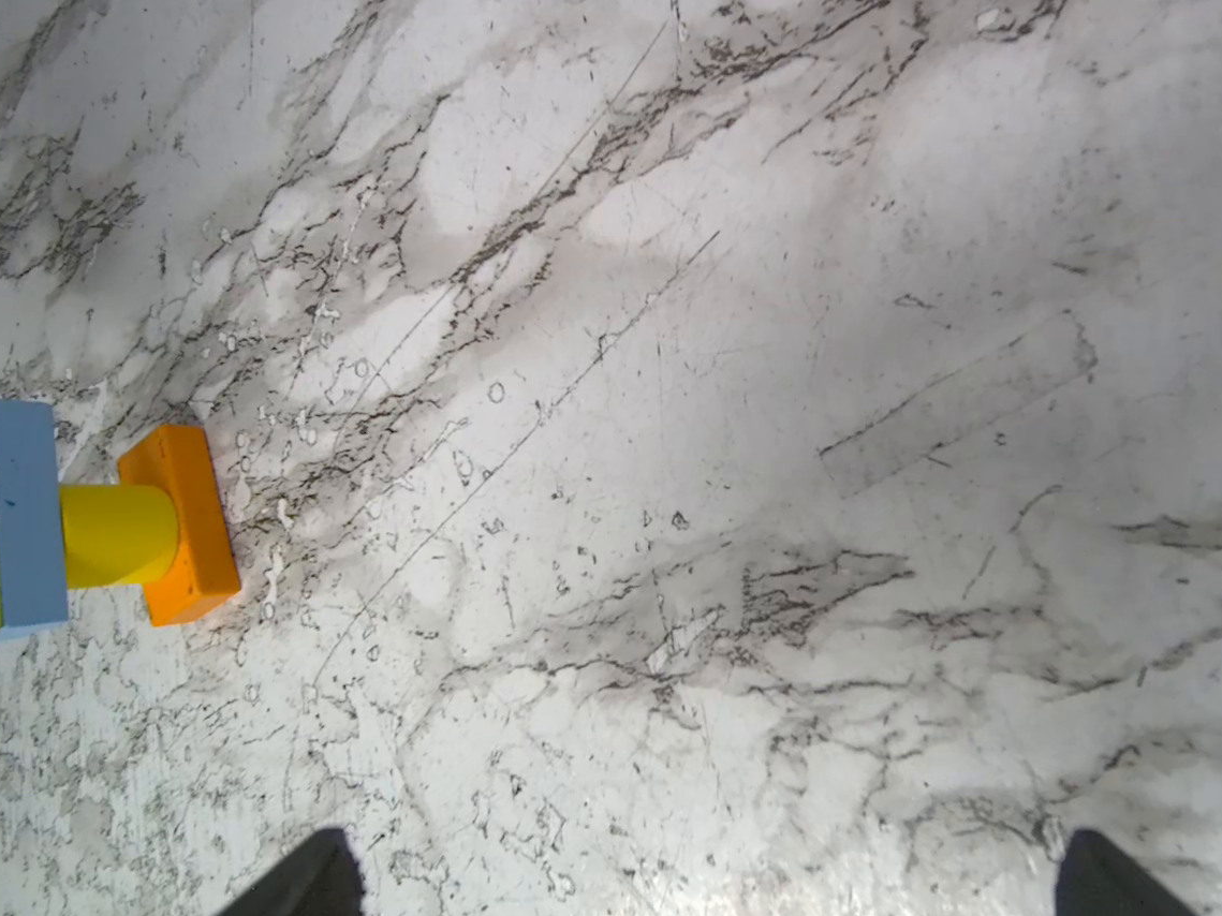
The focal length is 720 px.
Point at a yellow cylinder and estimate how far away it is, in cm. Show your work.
Location: (121, 535)
Opposite edges: (117, 485), (124, 583)
Span in pixels = sqrt((124 - 117)^2 + (583 - 485)^2) = 98 px
Actual span: about 2.9 cm
Distance = focal length * actual span / span in pixels = 720 * 2.9 / 98 = 21.3 cm
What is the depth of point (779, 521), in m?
0.167
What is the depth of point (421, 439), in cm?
21.2
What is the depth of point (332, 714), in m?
0.222
